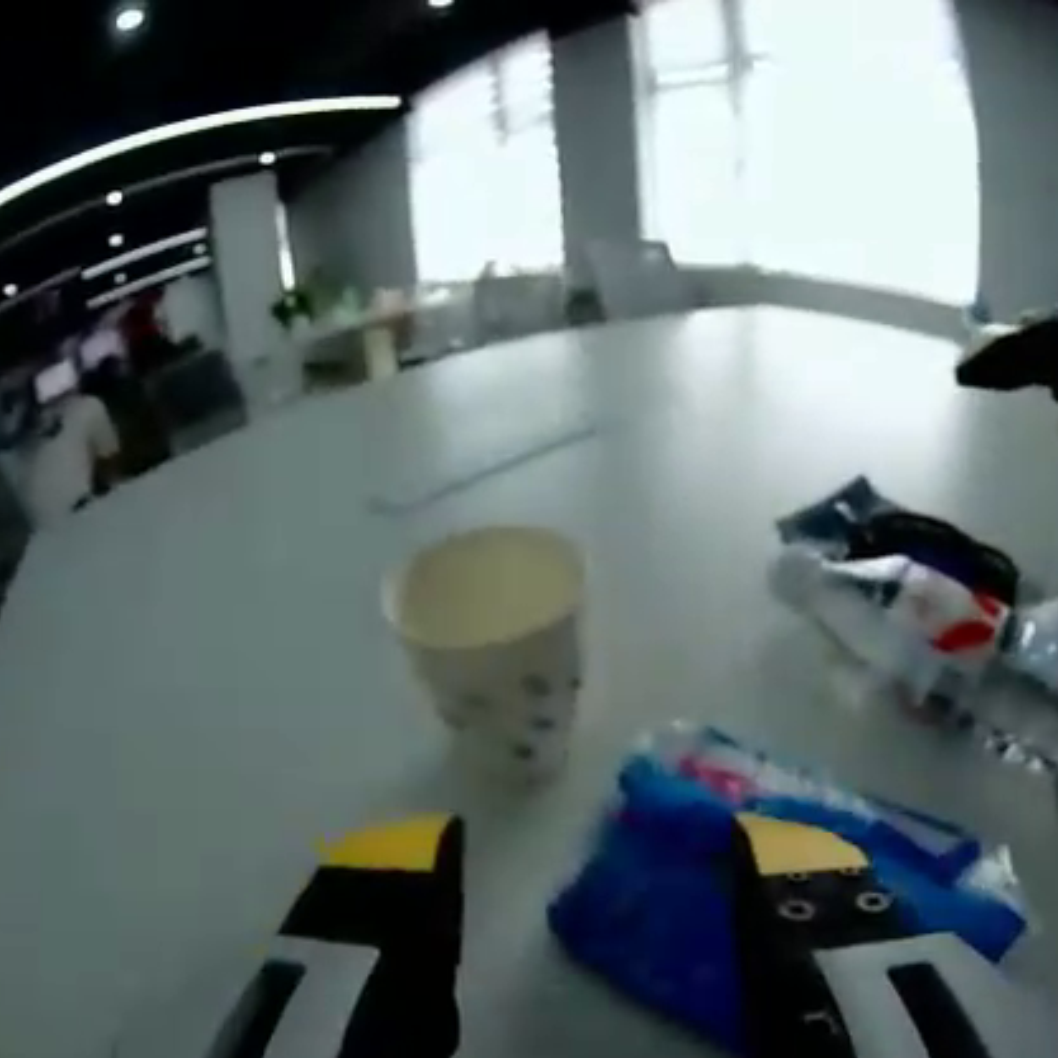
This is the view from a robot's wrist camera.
Q1. Seen from the camera, which direction should I sweep my arm to get from the dark packet at pixel (886, 534) over to the paper cup: left or right?
A1. Left.

Q2. If the paper cup were knocked directly away from the white-and-red packet at pixel (912, 610), would it slide toward the right or left edge of the picture?
A2. Left.

Q3. At a constant speed, which of the dark packet at pixel (886, 534) or the paper cup would the camera reach later if heading straight for it?
A3. The dark packet.

Q4. Compared with the spot now at the image centre, does the white-and-red packet at pixel (912, 610) slip out of the picture earlier or later when the camera turns right?
A4. Later.

